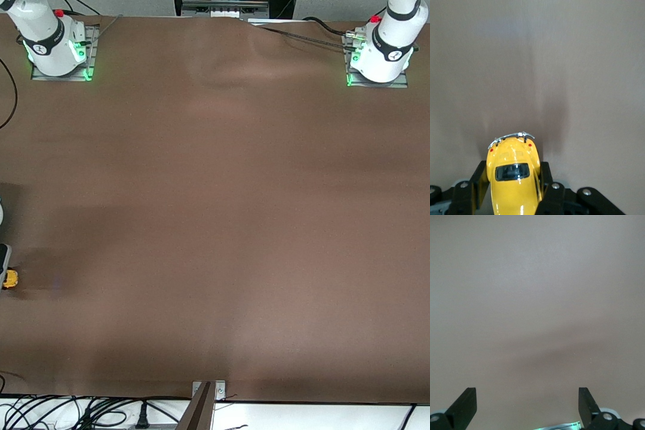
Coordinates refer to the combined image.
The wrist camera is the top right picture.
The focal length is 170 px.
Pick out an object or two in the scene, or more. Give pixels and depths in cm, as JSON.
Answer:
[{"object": "yellow beetle car", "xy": [513, 172], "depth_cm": 13.0}]

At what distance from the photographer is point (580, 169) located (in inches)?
6.78

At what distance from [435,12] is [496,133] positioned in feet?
0.405

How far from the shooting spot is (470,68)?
0.514ft

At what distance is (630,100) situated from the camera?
16.9 cm

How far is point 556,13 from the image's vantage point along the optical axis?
0.515 ft

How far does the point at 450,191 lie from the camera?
115 millimetres

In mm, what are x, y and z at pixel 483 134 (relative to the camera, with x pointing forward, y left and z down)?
(163, 51, 26)

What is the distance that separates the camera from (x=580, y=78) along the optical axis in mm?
164

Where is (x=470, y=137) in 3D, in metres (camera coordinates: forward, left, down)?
(0.163, 0.065, 0.029)

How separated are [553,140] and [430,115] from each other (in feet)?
0.393

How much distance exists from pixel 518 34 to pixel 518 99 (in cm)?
5.9

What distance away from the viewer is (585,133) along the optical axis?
169 mm

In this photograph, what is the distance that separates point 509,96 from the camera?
161 mm

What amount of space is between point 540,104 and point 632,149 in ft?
0.331
